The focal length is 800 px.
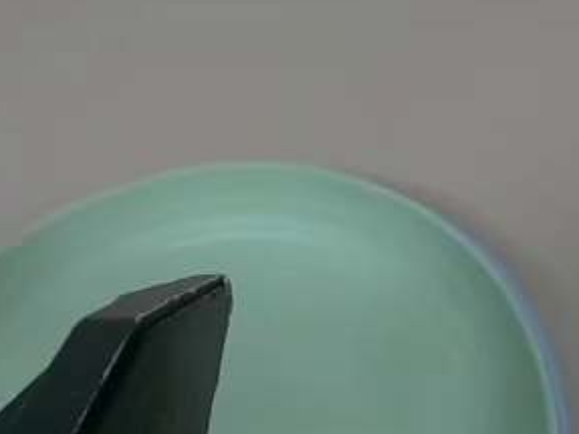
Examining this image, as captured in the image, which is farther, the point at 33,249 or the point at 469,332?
the point at 33,249

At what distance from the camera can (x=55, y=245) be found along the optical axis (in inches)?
10.62

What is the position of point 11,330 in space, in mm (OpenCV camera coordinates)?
(-87, 36, 264)

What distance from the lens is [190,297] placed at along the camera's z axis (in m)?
0.094

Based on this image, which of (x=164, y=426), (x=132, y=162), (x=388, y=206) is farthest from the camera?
(x=132, y=162)

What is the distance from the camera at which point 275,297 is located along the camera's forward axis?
25.0 cm

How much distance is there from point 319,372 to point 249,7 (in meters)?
0.196

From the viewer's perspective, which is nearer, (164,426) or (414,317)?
(164,426)

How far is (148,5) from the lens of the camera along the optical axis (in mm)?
384

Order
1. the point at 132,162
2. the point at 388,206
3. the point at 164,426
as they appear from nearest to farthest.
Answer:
the point at 164,426, the point at 388,206, the point at 132,162

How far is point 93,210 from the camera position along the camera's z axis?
27.4 cm

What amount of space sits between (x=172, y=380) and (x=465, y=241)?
6.53 inches

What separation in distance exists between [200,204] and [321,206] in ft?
0.135

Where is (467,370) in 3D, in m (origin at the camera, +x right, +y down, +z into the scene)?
(0.050, 0.043, 0.219)

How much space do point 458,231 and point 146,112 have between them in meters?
0.151

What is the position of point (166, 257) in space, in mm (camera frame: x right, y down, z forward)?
(-39, 13, 268)

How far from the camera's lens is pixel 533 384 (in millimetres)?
207

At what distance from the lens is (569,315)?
22.6 cm

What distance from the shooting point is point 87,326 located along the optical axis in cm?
8.1

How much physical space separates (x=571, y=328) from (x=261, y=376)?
9.2cm

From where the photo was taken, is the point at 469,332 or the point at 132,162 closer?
the point at 469,332

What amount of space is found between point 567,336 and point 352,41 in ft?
0.542

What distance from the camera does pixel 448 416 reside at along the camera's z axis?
8.40 inches
